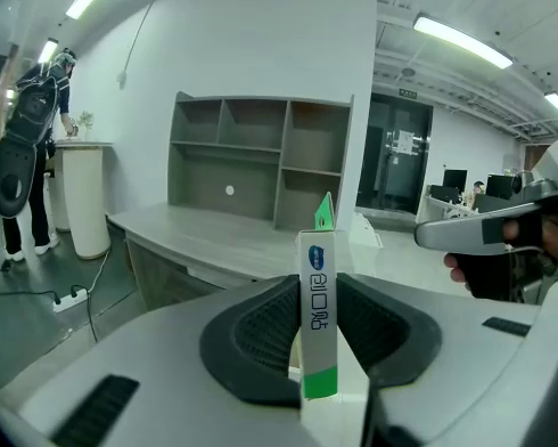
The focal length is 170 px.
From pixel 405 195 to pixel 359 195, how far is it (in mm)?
1072

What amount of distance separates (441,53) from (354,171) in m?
2.623

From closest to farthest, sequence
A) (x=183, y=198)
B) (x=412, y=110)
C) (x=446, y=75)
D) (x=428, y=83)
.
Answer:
(x=183, y=198), (x=446, y=75), (x=428, y=83), (x=412, y=110)

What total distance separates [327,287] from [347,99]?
2.690 ft

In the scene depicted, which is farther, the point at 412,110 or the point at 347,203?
the point at 412,110

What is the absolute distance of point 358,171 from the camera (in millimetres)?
696

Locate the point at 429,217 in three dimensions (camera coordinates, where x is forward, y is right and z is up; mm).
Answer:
(2859, 3224, 16)

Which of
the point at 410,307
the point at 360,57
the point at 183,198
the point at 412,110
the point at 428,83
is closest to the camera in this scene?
the point at 410,307

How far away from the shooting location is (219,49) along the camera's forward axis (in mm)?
664

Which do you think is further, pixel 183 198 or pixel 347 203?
pixel 183 198

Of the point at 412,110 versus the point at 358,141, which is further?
the point at 412,110

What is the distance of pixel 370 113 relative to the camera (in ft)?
8.819

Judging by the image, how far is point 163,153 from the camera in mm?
944

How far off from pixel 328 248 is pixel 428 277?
224.5cm

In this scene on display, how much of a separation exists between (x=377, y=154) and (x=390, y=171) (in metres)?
0.461

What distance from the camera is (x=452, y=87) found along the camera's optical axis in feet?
5.004

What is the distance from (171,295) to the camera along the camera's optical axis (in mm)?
888

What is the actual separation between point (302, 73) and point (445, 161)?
3.938 m

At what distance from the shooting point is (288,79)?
2.101 ft

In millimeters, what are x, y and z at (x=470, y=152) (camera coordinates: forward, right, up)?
(2143, 4221, 1431)

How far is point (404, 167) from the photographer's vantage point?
2.849 m

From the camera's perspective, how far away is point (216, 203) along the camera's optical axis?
92.7 cm

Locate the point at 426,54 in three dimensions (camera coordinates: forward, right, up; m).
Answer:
(1.071, 1.910, 2.255)
